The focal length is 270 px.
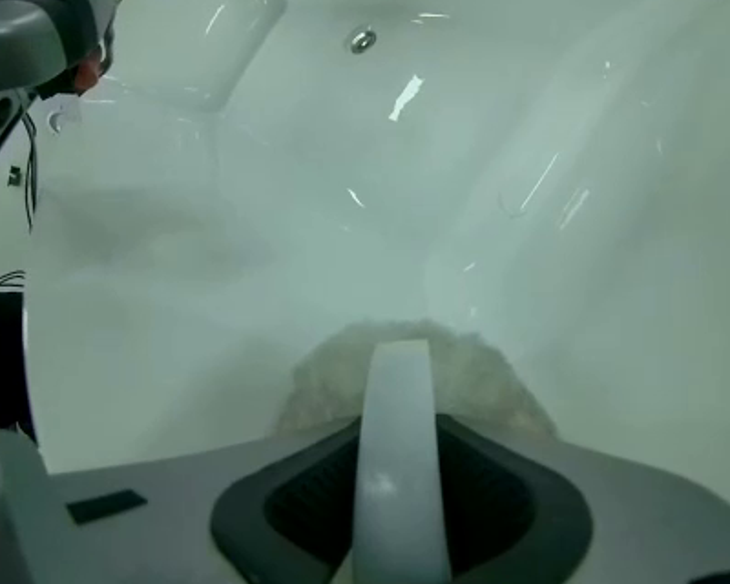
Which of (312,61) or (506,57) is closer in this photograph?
(506,57)

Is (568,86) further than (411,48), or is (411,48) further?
(411,48)

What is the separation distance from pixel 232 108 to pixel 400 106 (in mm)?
689

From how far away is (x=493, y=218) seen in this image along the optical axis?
39.7 cm

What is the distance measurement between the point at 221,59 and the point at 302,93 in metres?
0.407

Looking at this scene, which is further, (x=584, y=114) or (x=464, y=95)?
(x=464, y=95)

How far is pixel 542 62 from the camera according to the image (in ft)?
1.041

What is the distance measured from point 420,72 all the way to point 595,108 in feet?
1.171

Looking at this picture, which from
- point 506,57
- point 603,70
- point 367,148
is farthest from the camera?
point 367,148

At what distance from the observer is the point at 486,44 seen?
36.9 centimetres

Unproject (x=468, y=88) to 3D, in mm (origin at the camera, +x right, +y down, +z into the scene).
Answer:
(183, -386, 419)

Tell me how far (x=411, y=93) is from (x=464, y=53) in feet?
0.445

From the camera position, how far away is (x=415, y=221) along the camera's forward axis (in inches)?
18.83

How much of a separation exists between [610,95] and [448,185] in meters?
0.307

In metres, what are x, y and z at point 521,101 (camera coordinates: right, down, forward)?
(0.259, -0.331, 0.364)

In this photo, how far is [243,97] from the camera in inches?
32.15

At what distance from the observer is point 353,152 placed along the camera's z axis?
56.6 cm

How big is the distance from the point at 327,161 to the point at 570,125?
50.1 cm

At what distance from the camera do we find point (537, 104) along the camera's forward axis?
34.8cm

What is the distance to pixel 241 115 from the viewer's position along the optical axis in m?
0.810

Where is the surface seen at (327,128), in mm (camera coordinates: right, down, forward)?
(-100, -393, 611)

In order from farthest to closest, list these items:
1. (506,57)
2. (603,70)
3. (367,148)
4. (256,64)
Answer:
1. (256,64)
2. (367,148)
3. (506,57)
4. (603,70)

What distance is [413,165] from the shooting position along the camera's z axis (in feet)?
1.590
